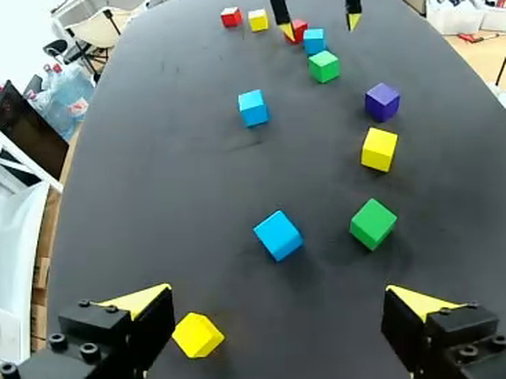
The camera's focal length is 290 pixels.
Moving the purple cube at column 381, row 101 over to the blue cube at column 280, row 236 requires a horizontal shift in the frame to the left.
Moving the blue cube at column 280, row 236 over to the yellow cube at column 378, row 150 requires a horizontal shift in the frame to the right.
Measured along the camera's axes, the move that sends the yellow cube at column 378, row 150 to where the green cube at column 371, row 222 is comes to 0.019 m to the left, 0.067 m down and 0.034 m back.
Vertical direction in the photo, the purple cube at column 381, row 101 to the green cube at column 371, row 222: down.
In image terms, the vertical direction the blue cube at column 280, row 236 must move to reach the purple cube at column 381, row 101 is up.
